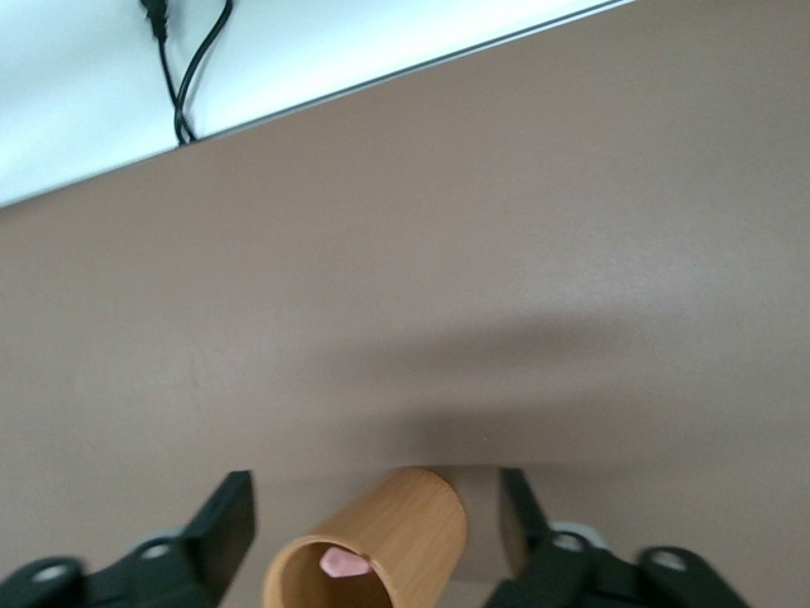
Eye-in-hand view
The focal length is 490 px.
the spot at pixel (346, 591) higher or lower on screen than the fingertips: lower
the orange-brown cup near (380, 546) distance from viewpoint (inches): 9.8
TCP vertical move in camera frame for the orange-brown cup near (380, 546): down
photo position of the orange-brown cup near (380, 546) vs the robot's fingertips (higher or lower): lower
